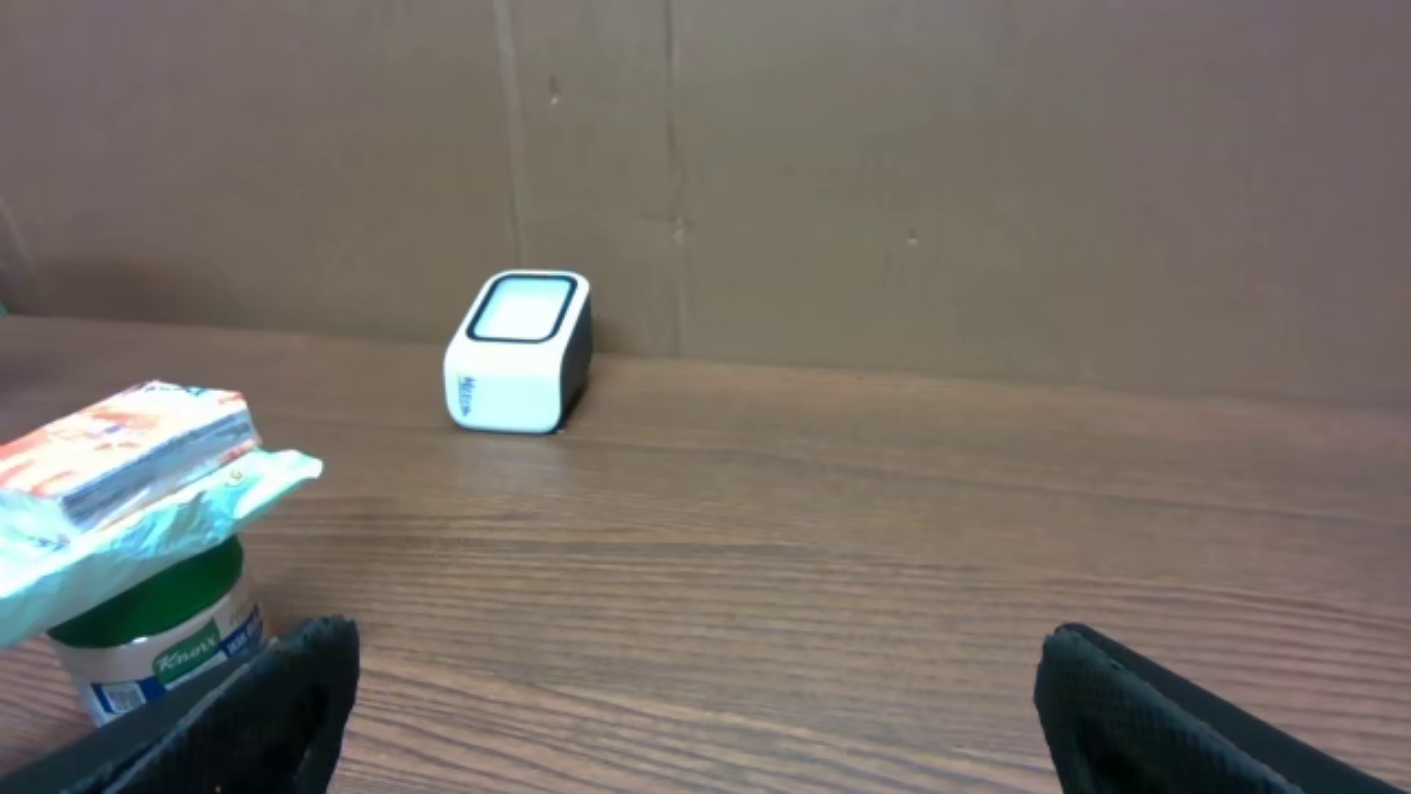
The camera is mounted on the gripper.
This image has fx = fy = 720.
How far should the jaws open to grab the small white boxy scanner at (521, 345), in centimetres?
Approx. 10.9 cm.
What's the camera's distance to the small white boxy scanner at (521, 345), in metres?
Approx. 0.520 m.
